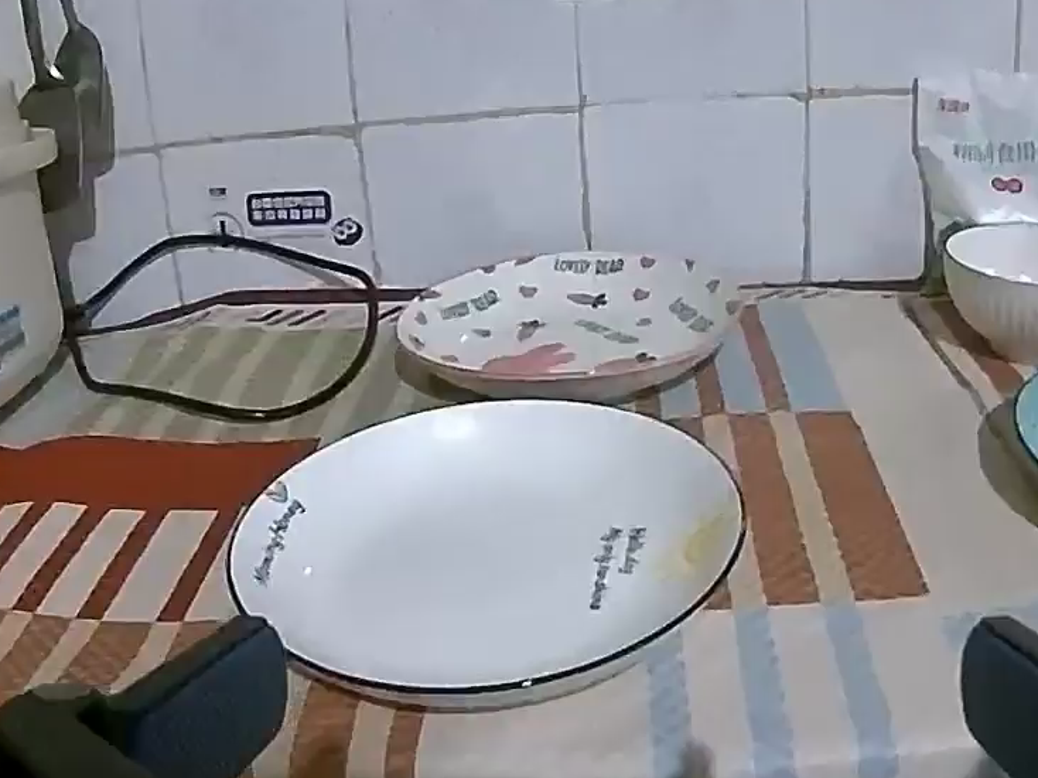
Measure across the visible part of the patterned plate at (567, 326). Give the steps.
Physical size ~ 19.4 cm
Opposite edges: (396, 328), (727, 328)
Size in the image = 727 - 396 = 331 px
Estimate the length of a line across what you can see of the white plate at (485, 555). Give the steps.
Physical size ~ 20.0 cm
Opposite edges: (228, 583), (747, 525)
Size in the image = sqrt((747 - 228)**2 + (583 - 525)**2) = 522 px
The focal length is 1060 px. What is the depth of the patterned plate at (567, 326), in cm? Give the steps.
Distance from the camera = focal length * physical size / size in the image = 1060 * 19.4 / 331 = 62.1 cm
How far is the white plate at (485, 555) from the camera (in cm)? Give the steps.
Distance from the camera = focal length * physical size / size in the image = 1060 * 20.0 / 522 = 40.6 cm
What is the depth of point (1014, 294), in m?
0.547
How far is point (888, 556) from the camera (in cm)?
42.1
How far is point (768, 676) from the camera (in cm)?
36.0
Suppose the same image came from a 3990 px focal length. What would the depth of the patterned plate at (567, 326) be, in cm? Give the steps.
Distance from the camera = focal length * physical size / size in the image = 3990 * 19.4 / 331 = 233.9 cm
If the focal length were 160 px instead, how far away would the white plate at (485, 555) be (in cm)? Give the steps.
Distance from the camera = focal length * physical size / size in the image = 160 * 20.0 / 522 = 6.1 cm
